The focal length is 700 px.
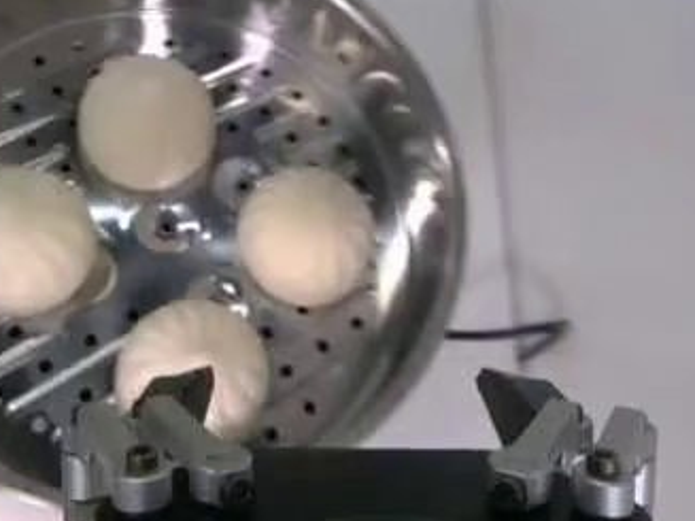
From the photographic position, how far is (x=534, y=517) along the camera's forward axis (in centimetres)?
15.3

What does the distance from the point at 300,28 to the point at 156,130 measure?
110 millimetres

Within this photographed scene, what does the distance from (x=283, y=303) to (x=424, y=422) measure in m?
0.208

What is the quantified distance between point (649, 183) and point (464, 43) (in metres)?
0.222

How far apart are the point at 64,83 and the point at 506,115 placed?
40.7cm

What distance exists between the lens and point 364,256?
1.236 ft

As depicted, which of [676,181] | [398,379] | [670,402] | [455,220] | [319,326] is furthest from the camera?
[676,181]

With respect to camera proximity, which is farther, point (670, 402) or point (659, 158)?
point (659, 158)

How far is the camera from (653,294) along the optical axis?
0.635m

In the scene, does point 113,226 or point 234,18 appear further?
point 234,18

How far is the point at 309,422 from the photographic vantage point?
1.221 feet

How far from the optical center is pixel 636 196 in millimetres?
666

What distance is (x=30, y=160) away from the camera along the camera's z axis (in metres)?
0.377

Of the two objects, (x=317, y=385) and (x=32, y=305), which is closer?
(x=32, y=305)

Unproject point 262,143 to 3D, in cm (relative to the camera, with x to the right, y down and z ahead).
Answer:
(-5.1, -7.0, 41.4)

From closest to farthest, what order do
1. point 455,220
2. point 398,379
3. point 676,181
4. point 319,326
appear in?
point 398,379 → point 455,220 → point 319,326 → point 676,181

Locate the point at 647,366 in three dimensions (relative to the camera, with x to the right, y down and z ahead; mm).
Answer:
(254, 90, 609)

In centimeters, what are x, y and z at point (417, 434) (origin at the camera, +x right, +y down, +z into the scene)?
(5.2, 13.1, 54.0)

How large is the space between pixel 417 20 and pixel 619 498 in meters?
0.586

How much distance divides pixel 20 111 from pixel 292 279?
0.185m

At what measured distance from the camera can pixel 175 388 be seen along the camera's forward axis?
19.1 cm

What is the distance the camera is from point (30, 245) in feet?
1.053

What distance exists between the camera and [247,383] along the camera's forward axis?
33.5 centimetres
